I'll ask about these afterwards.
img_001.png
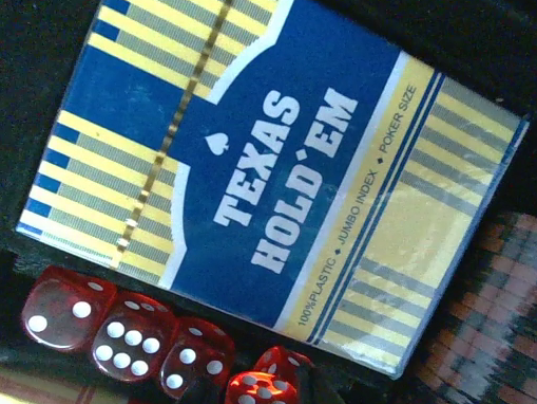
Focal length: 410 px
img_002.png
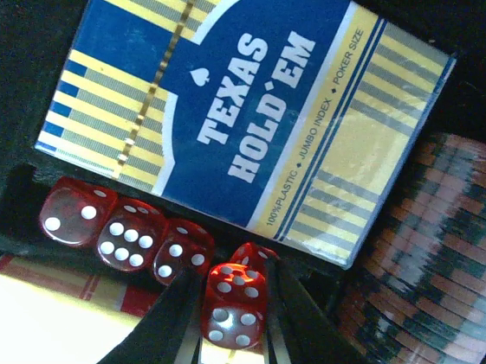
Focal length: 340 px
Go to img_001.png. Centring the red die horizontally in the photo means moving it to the right.
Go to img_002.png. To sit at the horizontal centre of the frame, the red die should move right.
